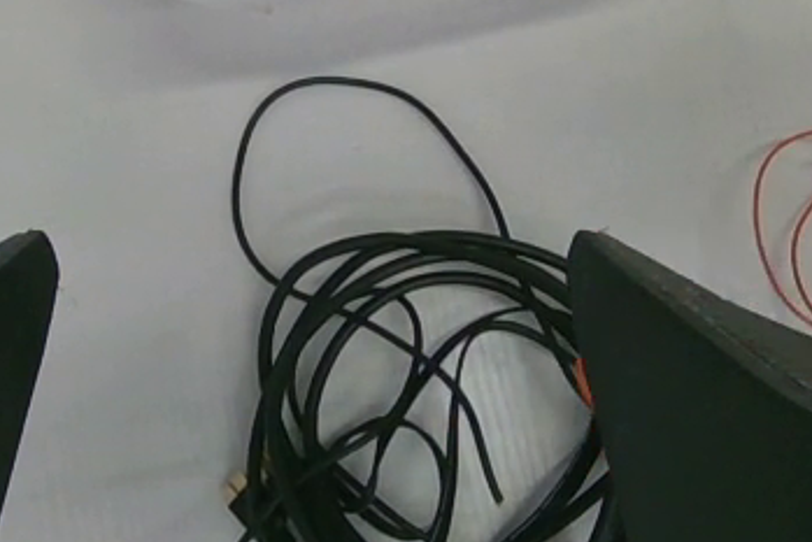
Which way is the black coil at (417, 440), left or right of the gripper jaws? Right.
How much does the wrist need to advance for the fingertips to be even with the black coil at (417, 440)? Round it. 2 in.
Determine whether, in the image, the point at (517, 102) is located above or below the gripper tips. Above.
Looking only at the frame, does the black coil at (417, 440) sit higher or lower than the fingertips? Lower.
